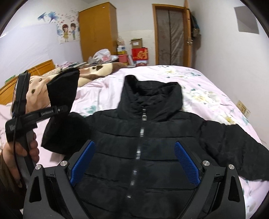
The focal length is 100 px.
> Could you tell me how far apart the wooden wardrobe at pixel (x=97, y=32) and the pink bed at pixel (x=210, y=94) really are?
around 228.9 cm
> What margin of depth does the pink bed at pixel (x=210, y=94) have over the point at (x=161, y=141)?
around 14.5 cm
> Can you tell how far the wooden wardrobe at pixel (x=97, y=32) is from the camera?
around 157.2 cm
